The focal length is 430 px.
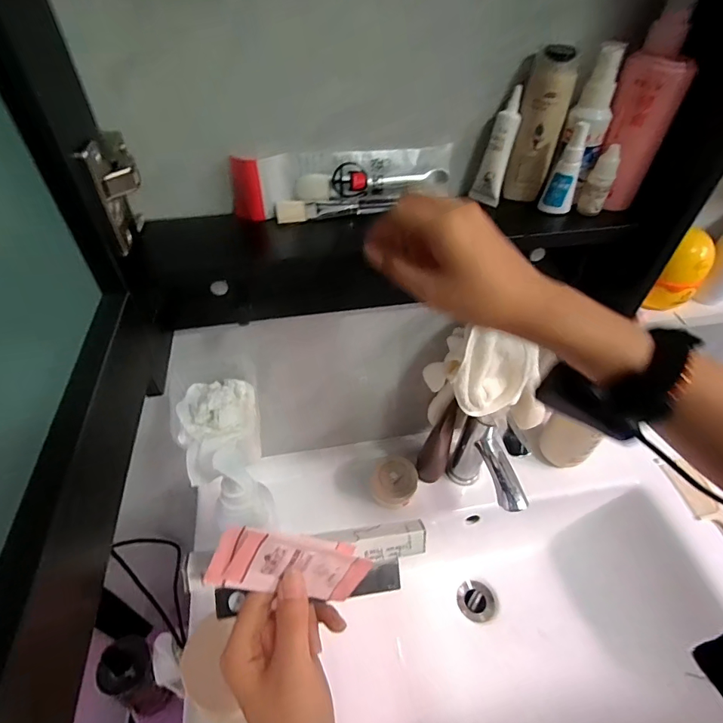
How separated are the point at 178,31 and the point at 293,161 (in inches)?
4.34

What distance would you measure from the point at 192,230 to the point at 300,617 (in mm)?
321

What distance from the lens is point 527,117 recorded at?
1.150 feet

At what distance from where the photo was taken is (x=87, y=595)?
17.9cm

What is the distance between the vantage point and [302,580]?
26.1 centimetres

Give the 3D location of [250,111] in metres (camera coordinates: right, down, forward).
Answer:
(-0.084, -0.190, 0.326)

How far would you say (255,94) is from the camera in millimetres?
323

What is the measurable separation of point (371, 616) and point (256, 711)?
0.485 m

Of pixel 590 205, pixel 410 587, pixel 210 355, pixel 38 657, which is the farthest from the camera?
pixel 410 587

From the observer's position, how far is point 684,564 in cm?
57.7

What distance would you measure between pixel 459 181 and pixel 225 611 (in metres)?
0.385

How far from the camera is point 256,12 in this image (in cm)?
29.9

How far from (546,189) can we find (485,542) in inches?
22.53

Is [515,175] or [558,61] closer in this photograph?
[558,61]

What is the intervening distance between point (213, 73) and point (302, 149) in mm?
80

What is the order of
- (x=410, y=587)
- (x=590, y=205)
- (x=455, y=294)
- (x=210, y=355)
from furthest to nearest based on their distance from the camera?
(x=410, y=587) > (x=210, y=355) > (x=590, y=205) > (x=455, y=294)

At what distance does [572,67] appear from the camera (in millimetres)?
327

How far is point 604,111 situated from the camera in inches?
13.48

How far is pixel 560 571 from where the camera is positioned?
66.5cm

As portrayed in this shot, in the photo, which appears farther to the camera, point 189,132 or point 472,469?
point 472,469

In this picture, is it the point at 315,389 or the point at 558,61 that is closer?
the point at 558,61

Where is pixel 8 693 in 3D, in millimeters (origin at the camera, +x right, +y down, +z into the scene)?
(-107, 100, 130)

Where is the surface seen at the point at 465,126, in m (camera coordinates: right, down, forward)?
(0.091, -0.206, 0.376)
